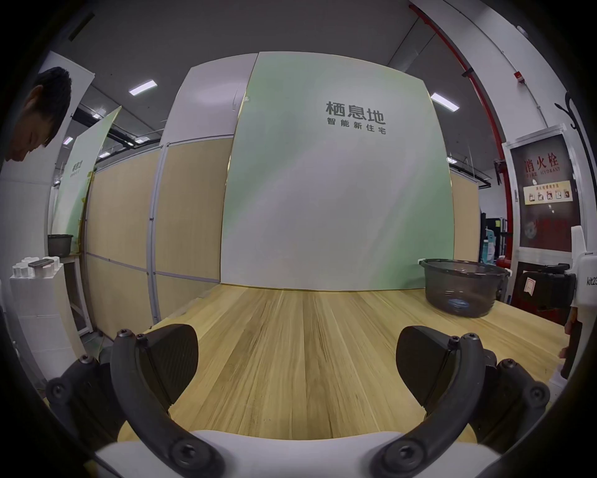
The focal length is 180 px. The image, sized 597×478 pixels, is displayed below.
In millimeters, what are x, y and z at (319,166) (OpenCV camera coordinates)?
(84, -305, 691)

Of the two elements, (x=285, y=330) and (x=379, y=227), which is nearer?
(x=285, y=330)

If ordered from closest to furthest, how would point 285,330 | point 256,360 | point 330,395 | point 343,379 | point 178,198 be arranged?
point 330,395 < point 343,379 < point 256,360 < point 285,330 < point 178,198

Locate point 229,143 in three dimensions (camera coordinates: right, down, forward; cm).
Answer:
(-31.5, -43.4, 68.7)

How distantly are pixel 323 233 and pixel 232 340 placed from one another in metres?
0.50

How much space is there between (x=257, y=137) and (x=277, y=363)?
80.5 cm

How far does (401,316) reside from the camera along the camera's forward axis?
44.7 cm

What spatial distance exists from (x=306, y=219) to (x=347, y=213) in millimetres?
168

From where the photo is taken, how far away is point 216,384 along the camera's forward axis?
18.9cm

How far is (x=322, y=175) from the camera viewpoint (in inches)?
27.21

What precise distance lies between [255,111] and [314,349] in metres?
0.94

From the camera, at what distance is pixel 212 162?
2.250 feet

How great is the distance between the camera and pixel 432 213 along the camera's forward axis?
69.9cm

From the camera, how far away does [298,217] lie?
689mm

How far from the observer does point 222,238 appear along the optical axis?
0.68m

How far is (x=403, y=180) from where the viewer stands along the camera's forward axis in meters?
0.70

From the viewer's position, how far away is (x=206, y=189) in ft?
2.25

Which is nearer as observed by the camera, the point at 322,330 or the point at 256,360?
the point at 256,360

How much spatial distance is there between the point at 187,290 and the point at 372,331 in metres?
0.76

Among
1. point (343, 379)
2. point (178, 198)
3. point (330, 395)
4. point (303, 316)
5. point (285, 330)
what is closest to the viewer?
point (330, 395)

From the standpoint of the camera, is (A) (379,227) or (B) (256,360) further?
(A) (379,227)

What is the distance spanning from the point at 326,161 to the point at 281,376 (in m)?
0.73

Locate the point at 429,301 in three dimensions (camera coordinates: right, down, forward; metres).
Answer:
(0.473, 0.224, 0.506)
